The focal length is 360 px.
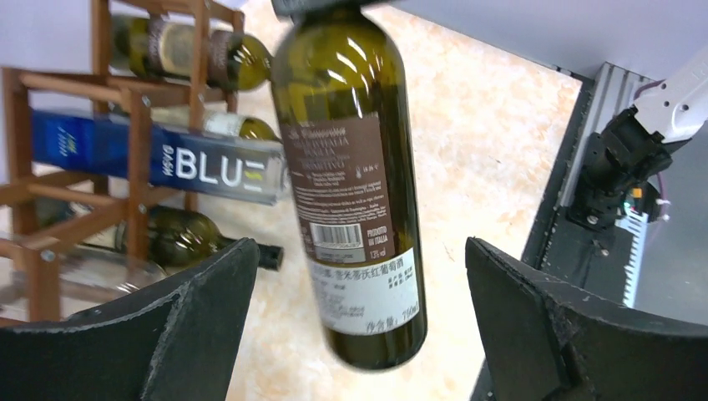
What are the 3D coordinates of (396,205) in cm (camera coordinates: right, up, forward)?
(2.0, -0.3, 19.8)

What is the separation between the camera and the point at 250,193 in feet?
1.240

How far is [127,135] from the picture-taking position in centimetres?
37.8

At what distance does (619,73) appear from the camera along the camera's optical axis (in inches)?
28.63

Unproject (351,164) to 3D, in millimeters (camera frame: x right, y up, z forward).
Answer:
(-4, 18, 183)

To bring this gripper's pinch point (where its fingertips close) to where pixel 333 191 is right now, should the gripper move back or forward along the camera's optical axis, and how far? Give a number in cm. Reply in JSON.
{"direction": "forward", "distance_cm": 3.9}

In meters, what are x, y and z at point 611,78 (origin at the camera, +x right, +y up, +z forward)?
(0.507, 0.245, 0.718)

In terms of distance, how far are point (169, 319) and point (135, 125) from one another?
0.312 metres

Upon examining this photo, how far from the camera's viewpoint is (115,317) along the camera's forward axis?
69 millimetres

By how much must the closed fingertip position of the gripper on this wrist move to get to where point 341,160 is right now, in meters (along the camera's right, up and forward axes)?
(-0.009, 0.039, 0.033)

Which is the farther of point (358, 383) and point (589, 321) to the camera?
point (358, 383)

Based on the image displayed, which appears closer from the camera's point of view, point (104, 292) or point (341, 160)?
point (341, 160)

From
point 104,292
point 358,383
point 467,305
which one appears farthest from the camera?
point 467,305

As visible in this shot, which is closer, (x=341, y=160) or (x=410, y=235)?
(x=341, y=160)

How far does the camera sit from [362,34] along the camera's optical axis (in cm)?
18.0

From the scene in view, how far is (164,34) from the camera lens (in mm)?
440

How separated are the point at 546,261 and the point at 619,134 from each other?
7.90 inches

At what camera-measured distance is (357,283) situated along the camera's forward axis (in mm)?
203

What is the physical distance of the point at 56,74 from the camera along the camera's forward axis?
1.169ft

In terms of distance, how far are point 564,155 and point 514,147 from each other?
3.90 inches

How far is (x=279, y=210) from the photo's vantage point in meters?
0.536

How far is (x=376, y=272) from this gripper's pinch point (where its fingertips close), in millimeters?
57

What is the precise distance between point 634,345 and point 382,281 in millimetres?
149

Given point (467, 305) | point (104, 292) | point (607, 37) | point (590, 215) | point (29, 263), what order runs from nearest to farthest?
point (29, 263) → point (104, 292) → point (467, 305) → point (590, 215) → point (607, 37)

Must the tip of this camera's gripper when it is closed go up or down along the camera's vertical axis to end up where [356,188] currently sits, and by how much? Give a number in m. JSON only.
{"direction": "up", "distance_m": 0.026}

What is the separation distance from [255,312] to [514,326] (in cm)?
41.7

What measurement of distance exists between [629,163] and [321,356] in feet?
1.585
